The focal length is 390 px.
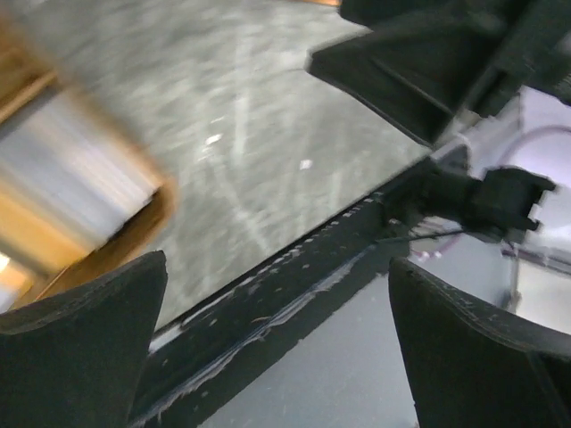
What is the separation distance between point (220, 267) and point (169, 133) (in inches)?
5.16

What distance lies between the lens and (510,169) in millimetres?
440

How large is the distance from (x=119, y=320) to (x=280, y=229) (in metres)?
0.289

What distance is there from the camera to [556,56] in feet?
0.552

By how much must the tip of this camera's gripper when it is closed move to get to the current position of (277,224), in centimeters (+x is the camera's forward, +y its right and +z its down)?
(24.2, -0.5, -0.8)

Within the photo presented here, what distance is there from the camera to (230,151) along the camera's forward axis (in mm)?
338

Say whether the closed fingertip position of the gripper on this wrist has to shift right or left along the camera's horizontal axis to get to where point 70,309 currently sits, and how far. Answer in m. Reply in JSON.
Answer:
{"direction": "left", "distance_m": 0.046}

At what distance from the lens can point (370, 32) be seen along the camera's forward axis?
0.183 metres

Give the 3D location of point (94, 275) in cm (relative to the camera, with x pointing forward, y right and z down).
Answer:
(24.6, -12.2, 3.9)

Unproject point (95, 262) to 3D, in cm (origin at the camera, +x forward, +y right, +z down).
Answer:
(26.0, -12.8, 3.3)

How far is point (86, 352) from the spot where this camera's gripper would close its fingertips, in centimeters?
7.4

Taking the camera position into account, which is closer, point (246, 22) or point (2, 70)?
point (2, 70)

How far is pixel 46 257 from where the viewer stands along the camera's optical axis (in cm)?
24.4

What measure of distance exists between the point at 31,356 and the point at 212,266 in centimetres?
28.5

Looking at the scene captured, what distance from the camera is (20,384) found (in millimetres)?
70

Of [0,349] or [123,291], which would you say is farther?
[123,291]

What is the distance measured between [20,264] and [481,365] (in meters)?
0.273

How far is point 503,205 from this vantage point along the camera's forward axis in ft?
1.385

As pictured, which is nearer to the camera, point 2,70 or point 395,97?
point 395,97

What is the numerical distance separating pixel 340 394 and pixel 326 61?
466 millimetres

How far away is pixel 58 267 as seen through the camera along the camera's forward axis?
0.249 m

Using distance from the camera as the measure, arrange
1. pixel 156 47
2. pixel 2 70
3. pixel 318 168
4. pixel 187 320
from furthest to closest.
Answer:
pixel 318 168 → pixel 187 320 → pixel 156 47 → pixel 2 70

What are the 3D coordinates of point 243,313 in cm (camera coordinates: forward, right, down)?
(39.1, -4.3, 10.1)

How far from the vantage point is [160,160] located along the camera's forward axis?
30.2 centimetres

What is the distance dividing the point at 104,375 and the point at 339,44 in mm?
175

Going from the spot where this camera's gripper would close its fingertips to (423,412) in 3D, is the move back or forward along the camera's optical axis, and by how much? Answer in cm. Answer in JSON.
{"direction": "back", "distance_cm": 4.2}

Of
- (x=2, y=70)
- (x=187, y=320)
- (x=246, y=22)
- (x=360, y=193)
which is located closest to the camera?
(x=2, y=70)
